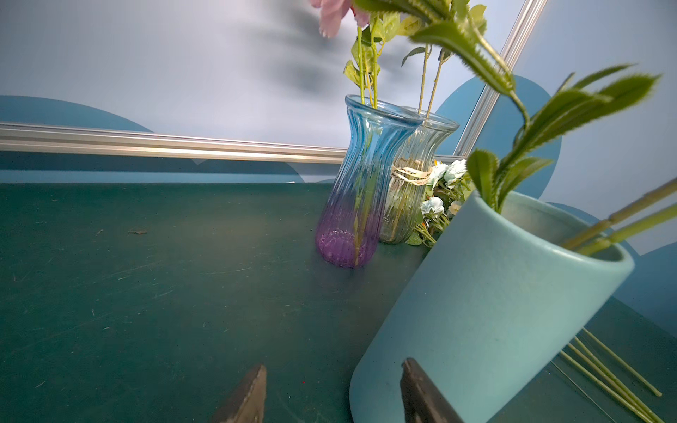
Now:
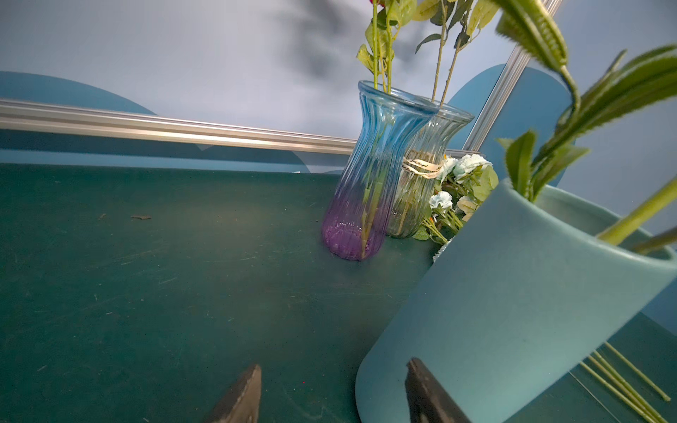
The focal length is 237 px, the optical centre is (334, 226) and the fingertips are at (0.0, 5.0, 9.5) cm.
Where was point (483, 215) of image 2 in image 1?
[456, 224]
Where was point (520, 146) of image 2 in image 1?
[476, 162]
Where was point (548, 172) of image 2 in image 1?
[512, 182]
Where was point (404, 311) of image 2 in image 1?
[391, 316]
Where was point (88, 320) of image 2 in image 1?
[85, 335]
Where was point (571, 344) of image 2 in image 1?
[541, 341]
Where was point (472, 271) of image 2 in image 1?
[448, 276]
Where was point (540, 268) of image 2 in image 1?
[505, 272]
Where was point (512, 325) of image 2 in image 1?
[485, 326]
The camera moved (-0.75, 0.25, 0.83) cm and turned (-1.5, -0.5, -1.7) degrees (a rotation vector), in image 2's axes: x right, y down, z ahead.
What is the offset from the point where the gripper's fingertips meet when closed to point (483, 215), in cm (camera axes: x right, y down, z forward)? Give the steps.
Same point in image 1: (456, 224)
Lens distortion: small
With the camera's turn undone = (456, 224) rotated by (1.5, 0.5, 1.7) degrees = (459, 221)
Shift in x = 459 - 483 = -24 px
Pixels from centre = 459 - 334 = 125 px
Depth = (focal length × move right - pixels from centre × move ahead) / shift = (237 × (-0.75) - 125 × 0.83) / (-24) = (-177.75 - 103.75) / (-24) = -281.5 / (-24) = 11.7 cm
Right of the camera = (x - centre x) × depth / focal length = (483 - 334) × 11.7 / 237 = 7.4 cm
Down from the camera = (y - centre y) × depth / focal length = (215 - 226) × 11.7 / 237 = -0.5 cm
From the fingertips = (right, down, depth) - fingertips = (7.4, -0.5, 11.7) - (0.0, 5.0, 9.5) = (7.4, -5.5, 2.2) cm
Between the fingers? no
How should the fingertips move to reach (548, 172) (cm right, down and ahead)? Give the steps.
Same point in image 1: (512, 182)
Lens distortion: small
With the camera's turn undone = (512, 182) rotated by (1.5, 0.5, 1.7) degrees = (517, 181)
Shift in x = 517 - 548 = -31 px
Pixels from centre = 517 - 334 = 183 px
Depth = (focal length × move right - pixels from centre × move ahead) / shift = (237 × (-0.75) - 183 × 0.83) / (-31) = (-177.75 - 151.89) / (-31) = -329.64 / (-31) = 10.6 cm
Right of the camera = (x - centre x) × depth / focal length = (548 - 334) × 10.6 / 237 = 9.6 cm
Down from the camera = (y - centre y) × depth / focal length = (172 - 226) × 10.6 / 237 = -2.4 cm
From the fingertips = (right, down, depth) - fingertips = (9.6, -2.4, 10.6) - (0.0, 5.0, 9.5) = (9.6, -7.4, 1.1) cm
Between the fingers? no
